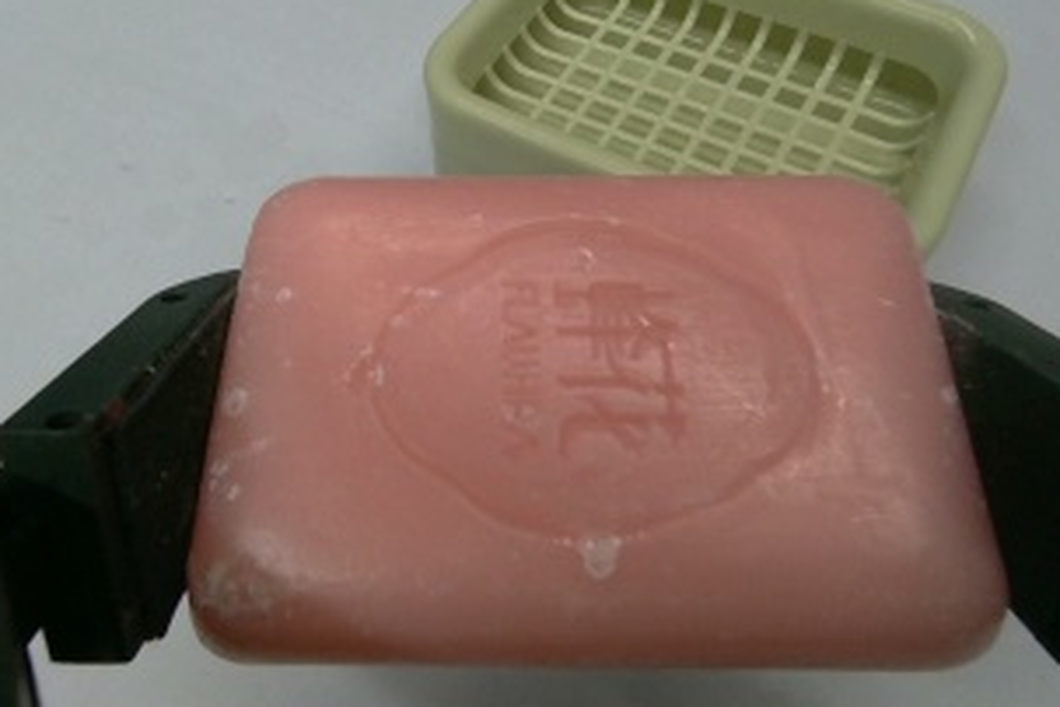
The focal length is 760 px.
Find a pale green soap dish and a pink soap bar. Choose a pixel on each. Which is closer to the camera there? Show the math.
Pale green soap dish: pixel (718, 64), depth ≈ 19.8 cm
Pink soap bar: pixel (582, 414), depth ≈ 7.2 cm
Depths: 7.2 < 19.8
Closer to the camera: pink soap bar
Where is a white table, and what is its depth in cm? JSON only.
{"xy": [22, 78], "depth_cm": 24.2}
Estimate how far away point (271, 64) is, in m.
0.235
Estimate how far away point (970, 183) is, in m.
0.190
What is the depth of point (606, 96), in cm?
20.0
